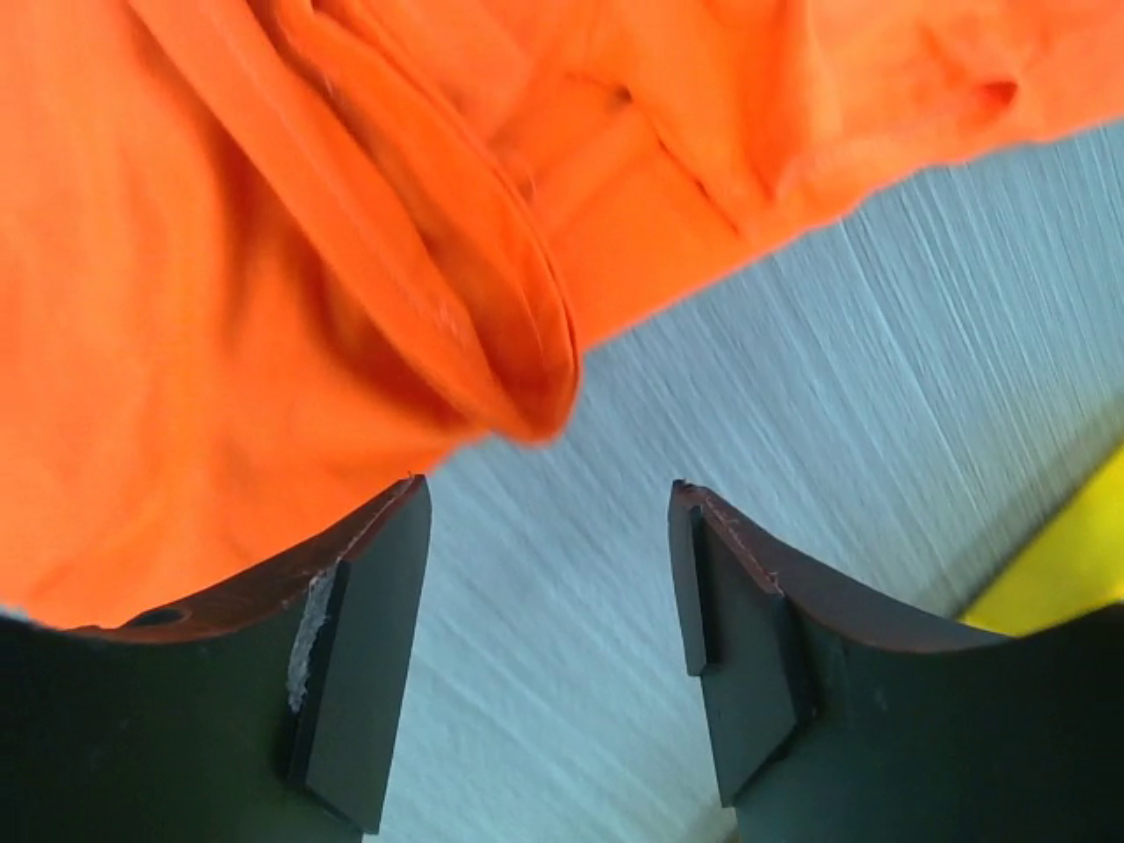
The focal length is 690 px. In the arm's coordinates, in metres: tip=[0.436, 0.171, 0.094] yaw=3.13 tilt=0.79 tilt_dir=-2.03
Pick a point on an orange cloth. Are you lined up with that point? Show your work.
Orange cloth: pixel (325, 241)
Spot straight below the gripper: (460, 439)
Error right in the image ≈ -0.042 m
Error up in the image ≈ 0.056 m
Image right, in the arm's axes = (cos(yaw), sin(yaw)) = (cos(3.13), sin(3.13)) = (-1.000, 0.012)
Image up, in the arm's axes = (-sin(yaw), cos(yaw)) = (-0.012, -1.000)
Move = error right * image right + error up * image up = -0.042 * (-1.000, 0.012) + 0.056 * (-0.012, -1.000) = (0.041, -0.057) m
Goal = tip + move = (0.436, 0.171) + (0.041, -0.057) = (0.477, 0.114) m
Length of the move = sqrt(0.041^2 + (-0.057)^2) = 0.070 m
Lined up (within 0.02 m)? 0.070 >= 0.02, so no
